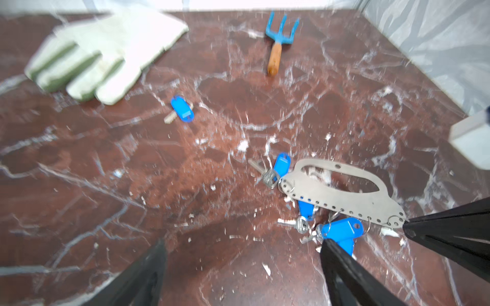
which closer to hand, the pale canvas glove located at 96,54 or the key located at 271,177: the key
